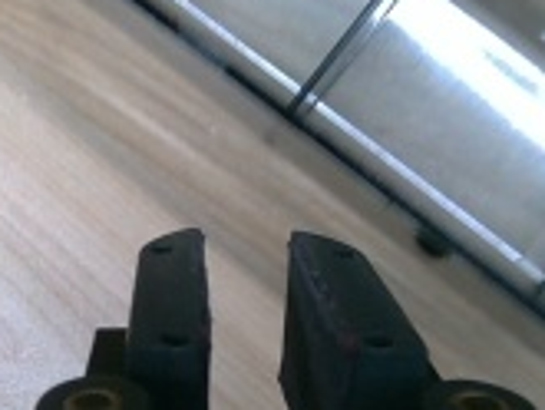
Determine the distance from the surface at (507, 163) to the surface at (328, 127).
Answer:
36 millimeters.
Determine the distance from the surface at (28, 41) to the surface at (384, 295).
Answer:
99 millimeters.
Determine the distance from the surface at (523, 219) to the surface at (424, 286).
Answer:
23 millimeters.
Camera-to-surface at (507, 163) range?
Answer:
149 millimeters.
What's the camera's distance to the surface at (424, 286)?
Answer:
147 millimeters.
Estimate the distance from the camera to the surface at (18, 100).
Answer:
147 millimeters.
does the surface at (28, 41) sit further than 300 millimeters away from the lens
Write 1 for yes and 0 for no.
Answer:
0
